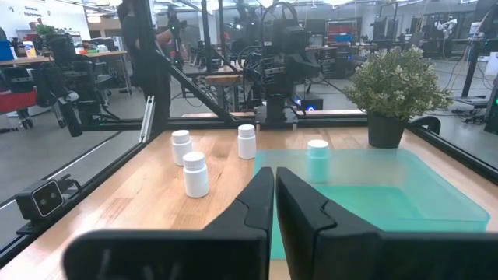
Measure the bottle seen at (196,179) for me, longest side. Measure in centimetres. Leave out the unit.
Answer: 7.6
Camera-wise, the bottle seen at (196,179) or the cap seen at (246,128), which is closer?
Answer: bottle
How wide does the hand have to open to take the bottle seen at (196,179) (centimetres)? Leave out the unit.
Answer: 3.9
